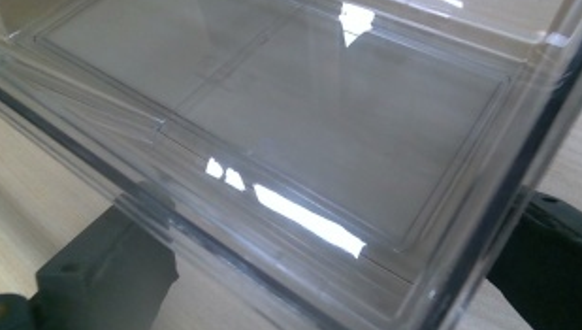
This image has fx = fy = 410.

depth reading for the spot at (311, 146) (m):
0.175
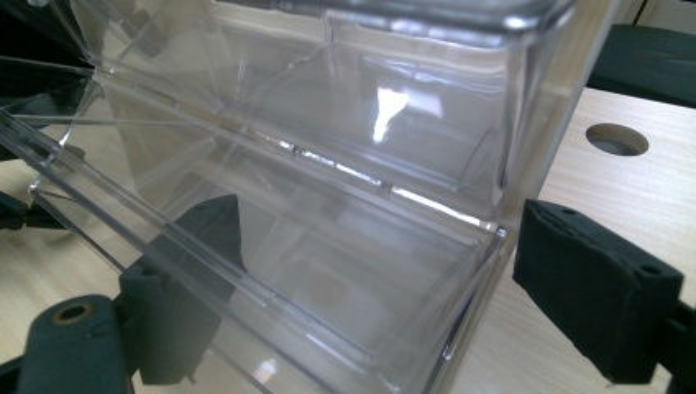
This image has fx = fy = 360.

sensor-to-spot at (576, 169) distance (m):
0.308
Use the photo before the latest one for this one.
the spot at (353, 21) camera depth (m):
0.223
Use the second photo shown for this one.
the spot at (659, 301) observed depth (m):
0.063
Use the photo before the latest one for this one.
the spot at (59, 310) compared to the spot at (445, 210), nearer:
spot at (59, 310)
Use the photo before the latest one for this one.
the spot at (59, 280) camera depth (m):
0.063
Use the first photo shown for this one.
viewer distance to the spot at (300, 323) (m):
0.124
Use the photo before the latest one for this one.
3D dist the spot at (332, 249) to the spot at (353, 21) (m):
0.133
